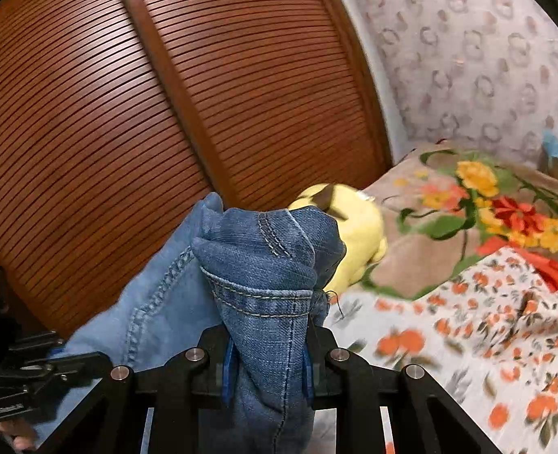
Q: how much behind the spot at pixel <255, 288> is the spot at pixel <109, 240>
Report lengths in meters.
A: 0.503
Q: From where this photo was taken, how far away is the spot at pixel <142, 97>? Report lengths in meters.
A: 0.574
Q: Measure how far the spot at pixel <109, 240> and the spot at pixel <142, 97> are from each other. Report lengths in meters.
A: 0.405
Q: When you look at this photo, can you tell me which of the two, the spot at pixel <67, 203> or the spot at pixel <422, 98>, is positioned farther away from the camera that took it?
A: spot at pixel <422, 98>
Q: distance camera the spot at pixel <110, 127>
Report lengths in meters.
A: 0.535
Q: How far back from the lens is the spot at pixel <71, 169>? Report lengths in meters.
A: 0.492
